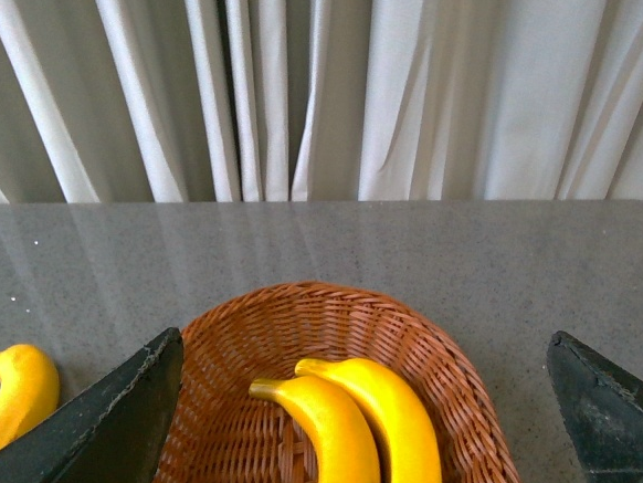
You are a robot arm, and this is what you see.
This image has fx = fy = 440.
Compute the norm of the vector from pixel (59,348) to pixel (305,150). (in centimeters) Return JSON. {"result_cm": 36.0}
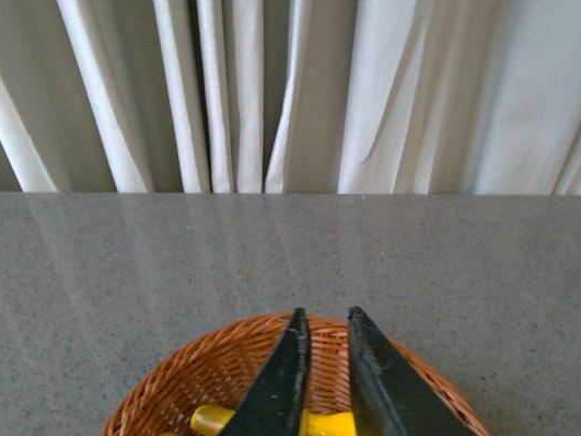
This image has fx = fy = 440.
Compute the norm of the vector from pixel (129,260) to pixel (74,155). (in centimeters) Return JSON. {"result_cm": 21.3}
